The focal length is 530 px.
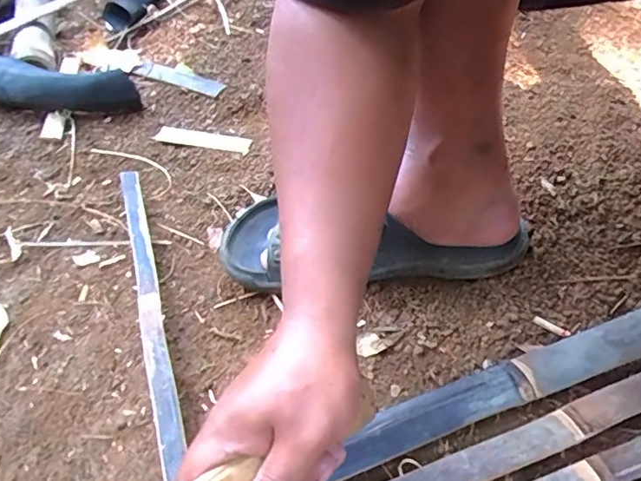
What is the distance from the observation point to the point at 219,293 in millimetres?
511

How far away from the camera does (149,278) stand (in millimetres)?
480

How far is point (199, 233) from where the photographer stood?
55.8 cm

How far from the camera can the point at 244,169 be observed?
2.031ft

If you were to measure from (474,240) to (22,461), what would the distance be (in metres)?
0.409

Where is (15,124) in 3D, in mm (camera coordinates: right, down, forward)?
(-411, -156, 698)

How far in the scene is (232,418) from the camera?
0.948 feet

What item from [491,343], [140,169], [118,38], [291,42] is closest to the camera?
[291,42]

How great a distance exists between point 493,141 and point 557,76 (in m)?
0.319

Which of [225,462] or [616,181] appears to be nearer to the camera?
[225,462]

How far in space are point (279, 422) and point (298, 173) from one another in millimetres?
146

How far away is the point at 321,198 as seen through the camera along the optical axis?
320 millimetres

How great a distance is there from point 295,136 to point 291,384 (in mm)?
147

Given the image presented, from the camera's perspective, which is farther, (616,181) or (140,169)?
(140,169)

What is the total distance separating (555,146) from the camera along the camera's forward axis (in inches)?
23.01

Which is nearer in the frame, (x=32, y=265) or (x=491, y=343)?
(x=491, y=343)

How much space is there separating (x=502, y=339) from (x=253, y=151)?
0.353m

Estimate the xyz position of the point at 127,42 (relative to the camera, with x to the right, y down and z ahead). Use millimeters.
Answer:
(-305, -314, 826)

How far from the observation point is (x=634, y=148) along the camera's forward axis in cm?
57.9

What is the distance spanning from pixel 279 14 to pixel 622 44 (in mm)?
619

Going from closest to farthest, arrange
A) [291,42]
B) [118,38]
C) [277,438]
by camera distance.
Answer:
[277,438]
[291,42]
[118,38]

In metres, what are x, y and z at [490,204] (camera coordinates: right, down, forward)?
(0.144, -0.031, 0.454)

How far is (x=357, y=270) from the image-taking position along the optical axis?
33.1 centimetres
